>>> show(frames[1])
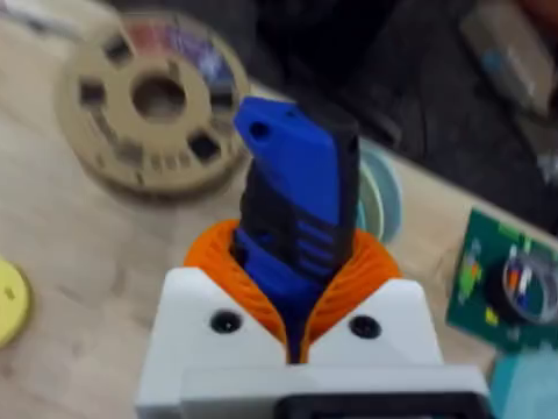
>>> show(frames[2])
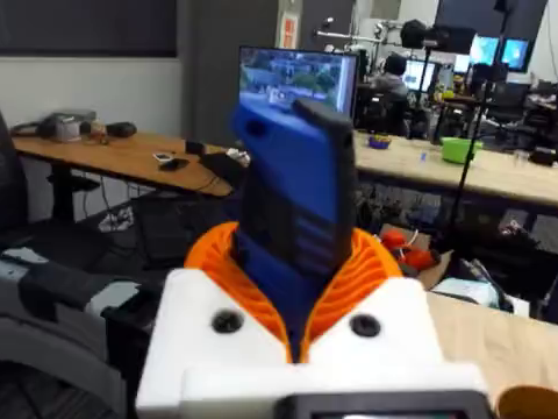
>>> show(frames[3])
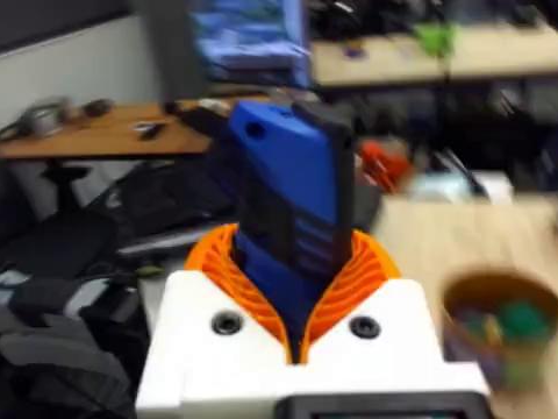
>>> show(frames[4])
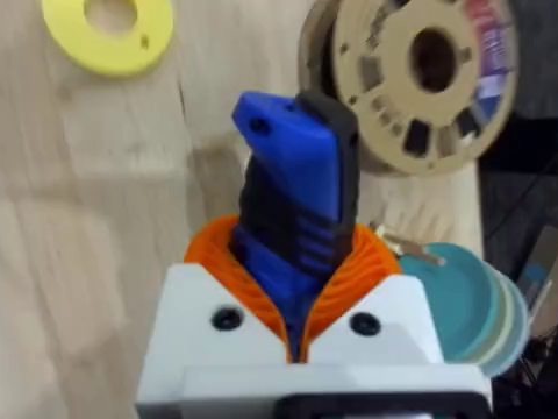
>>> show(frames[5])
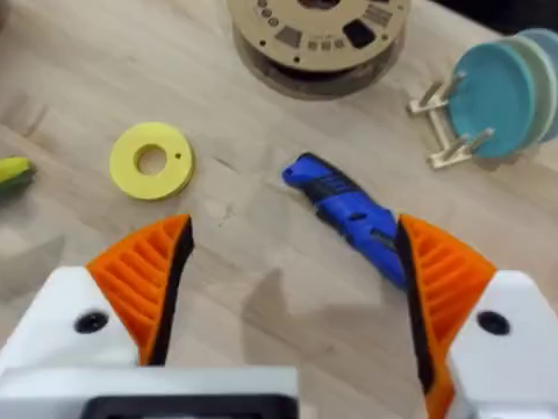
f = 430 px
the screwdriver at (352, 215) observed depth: 42.5 cm
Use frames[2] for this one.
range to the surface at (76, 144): 179.5 cm
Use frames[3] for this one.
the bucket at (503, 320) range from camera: 54.5 cm
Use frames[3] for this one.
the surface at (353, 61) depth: 233.5 cm
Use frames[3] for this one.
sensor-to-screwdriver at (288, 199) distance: 16.2 cm
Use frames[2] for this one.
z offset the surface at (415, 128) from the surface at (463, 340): 305.2 cm
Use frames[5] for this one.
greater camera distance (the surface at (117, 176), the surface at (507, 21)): the surface at (507, 21)
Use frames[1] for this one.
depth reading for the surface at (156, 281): 46.3 cm
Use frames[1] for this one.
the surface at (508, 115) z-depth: 171.5 cm
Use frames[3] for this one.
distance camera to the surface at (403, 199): 91.1 cm
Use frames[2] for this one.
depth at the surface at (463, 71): 513.9 cm
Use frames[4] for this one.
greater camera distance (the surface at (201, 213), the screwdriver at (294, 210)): the surface at (201, 213)
